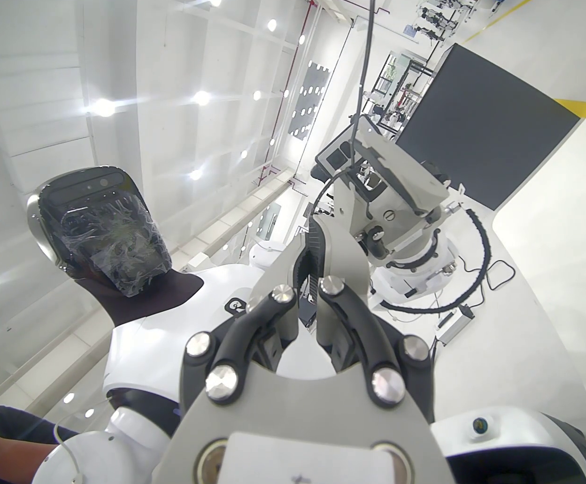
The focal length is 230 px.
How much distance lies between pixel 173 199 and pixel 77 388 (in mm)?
3149

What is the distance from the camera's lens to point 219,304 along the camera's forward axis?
1.225 feet

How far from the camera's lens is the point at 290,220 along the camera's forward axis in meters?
6.791

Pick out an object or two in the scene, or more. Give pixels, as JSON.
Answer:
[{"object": "tie", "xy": [364, 63]}]

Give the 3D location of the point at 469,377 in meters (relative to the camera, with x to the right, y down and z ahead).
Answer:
(0.921, 0.702, 1.116)

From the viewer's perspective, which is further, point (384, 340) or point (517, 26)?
point (517, 26)

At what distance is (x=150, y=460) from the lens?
0.279m

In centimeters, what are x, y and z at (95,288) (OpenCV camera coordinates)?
(-32.6, 7.8, 37.5)

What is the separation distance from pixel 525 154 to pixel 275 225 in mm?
6003

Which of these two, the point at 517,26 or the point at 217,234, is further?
the point at 217,234

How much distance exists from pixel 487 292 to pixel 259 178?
6014 millimetres

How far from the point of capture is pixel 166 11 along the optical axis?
2.479 m

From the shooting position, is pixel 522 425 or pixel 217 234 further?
pixel 217 234

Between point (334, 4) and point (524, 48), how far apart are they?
3.759 metres

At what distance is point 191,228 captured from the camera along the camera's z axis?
5.116 m

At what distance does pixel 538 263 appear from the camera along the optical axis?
410 millimetres

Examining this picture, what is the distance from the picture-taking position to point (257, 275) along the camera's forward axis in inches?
18.49

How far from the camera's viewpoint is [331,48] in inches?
197.63
